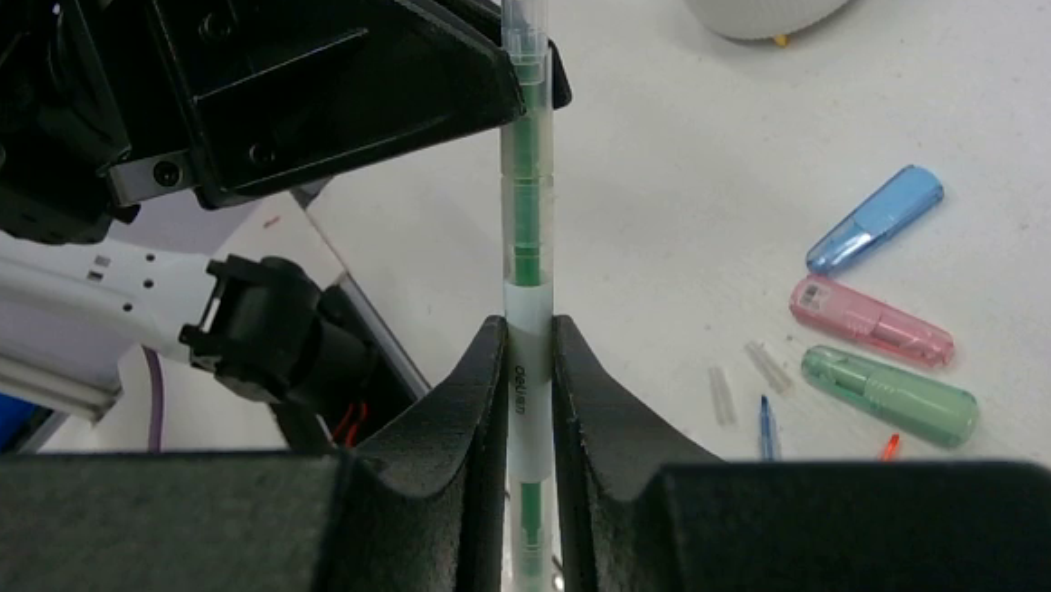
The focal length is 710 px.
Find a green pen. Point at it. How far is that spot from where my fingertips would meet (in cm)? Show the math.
Where the fingertips would meet: pixel (530, 319), depth ≈ 14.9 cm
Green pen: pixel (934, 411), depth ≈ 34.1 cm
Ahead = object depth - fingertip depth = 34.1 - 14.9 = 19.2 cm
Right of the fingertips ≈ 19.3 cm
Down from the fingertips ≈ 6.8 cm
Distance = √(ahead² + right² + down²) = √(19.2² + 19.3² + 6.8²) = 28.1 cm
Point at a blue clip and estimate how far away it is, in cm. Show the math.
Position in the image: (914, 187)
Opposite edges: (809, 268), (933, 176)
Apparent size = √((933 - 809)² + (268 - 176)²) = 154 px
Actual size ≈ 8.4 cm
Distance = focal length × actual size / apparent size = 710 × 8.4 / 154 = 38.7 cm
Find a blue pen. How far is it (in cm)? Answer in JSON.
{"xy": [766, 435], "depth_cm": 38.5}
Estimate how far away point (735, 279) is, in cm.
44.5
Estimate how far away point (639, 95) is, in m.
0.567
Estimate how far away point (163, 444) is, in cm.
66.4
